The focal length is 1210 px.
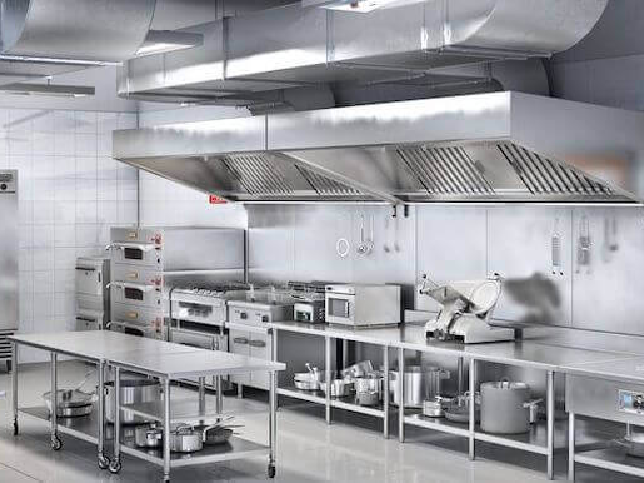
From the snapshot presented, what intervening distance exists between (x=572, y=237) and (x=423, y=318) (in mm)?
1594

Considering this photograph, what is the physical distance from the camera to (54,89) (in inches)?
399

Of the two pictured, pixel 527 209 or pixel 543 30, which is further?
pixel 527 209

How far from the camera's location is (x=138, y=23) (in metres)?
5.44

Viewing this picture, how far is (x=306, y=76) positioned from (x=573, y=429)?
2.78m

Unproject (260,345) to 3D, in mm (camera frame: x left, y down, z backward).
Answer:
(488, 832, -9664)

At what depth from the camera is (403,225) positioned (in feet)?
30.8

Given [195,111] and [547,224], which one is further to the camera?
[195,111]

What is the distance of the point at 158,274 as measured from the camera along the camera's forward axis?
1110cm

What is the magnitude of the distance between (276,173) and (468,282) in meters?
2.54

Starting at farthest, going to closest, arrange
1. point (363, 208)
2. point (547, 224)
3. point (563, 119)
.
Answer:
point (363, 208) → point (547, 224) → point (563, 119)

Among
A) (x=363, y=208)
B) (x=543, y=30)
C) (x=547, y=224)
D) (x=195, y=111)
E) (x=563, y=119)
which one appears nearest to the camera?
(x=543, y=30)

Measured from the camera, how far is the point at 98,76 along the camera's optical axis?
40.6 feet

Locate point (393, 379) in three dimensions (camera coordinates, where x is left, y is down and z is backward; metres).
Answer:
(-0.50, 0.97, -8.48)

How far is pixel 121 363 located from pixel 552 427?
256cm

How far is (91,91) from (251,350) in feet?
8.81

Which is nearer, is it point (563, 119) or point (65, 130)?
point (563, 119)

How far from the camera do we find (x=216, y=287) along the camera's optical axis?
10814 millimetres

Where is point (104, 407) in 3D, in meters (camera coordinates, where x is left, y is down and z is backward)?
(1.34, 1.02, -7.52)

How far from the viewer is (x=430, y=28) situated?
6168mm

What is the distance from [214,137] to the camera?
950 cm

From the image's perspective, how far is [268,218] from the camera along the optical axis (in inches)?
436

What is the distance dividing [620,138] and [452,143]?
1.00 metres
